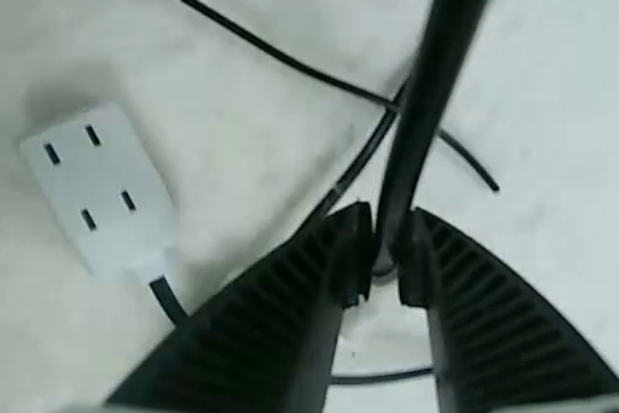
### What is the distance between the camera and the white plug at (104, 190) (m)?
about 0.206 m

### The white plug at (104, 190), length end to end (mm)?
about 58 mm

